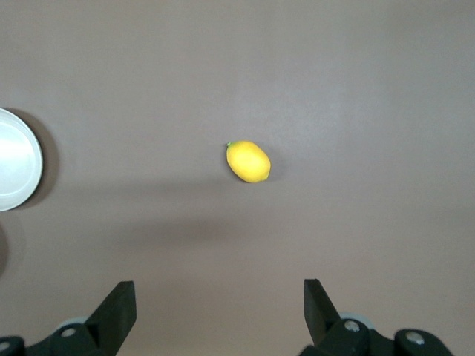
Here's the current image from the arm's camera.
Q: Side offset from my fingertips to the lemon at 248,161? Tell me briefly.
A: About 3.0 cm right, I think.
Q: gripper pushed 70 cm where it points... still short of the lemon at 248,161?
A: No.
Q: To point directly at the lemon at 248,161, which way does the arm need to shift in the wrist camera view, upward or downward? Tell me briefly.
A: Looks like up.
